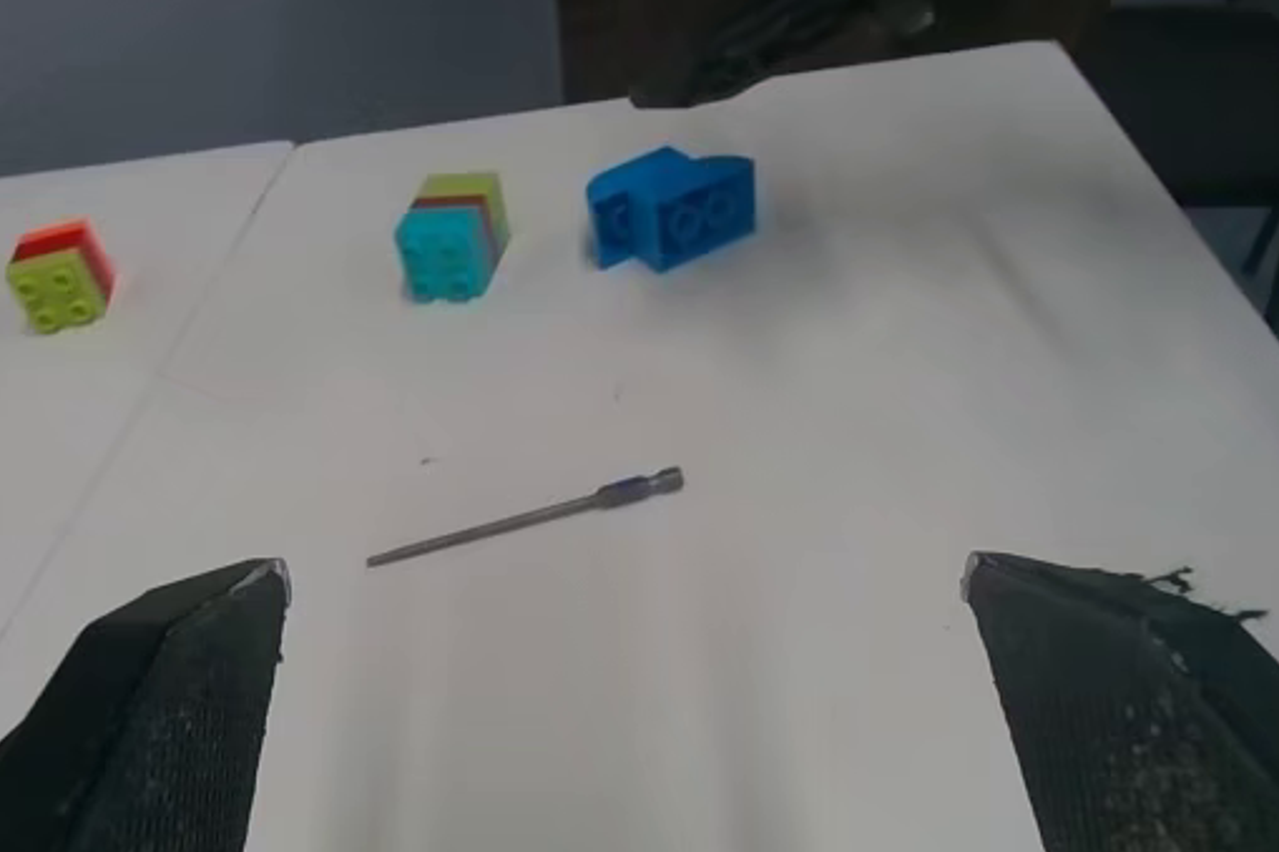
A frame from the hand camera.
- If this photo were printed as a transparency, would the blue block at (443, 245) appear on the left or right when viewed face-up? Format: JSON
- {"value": "left"}
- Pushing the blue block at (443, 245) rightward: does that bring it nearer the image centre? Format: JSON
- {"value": "yes"}
